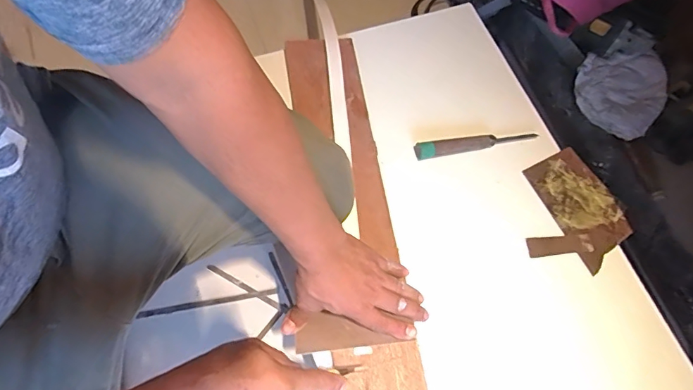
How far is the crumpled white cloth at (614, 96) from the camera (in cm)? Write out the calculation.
Endpoints: (574, 96), (667, 96)
Actual size: about 17.4 cm
Size in the image = 667 - 574 = 93 px
Focal length: about 440 px
Distance = focal length * actual size / size in the image = 440 * 17.4 / 93 = 82.3 cm
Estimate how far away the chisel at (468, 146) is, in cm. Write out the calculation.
Endpoints: (415, 154), (537, 134)
Actual size: about 18.9 cm
Size in the image = sqrt((537 - 415)^2 + (154 - 134)^2) = 124 px
Distance = focal length * actual size / size in the image = 440 * 18.9 / 124 = 67.1 cm
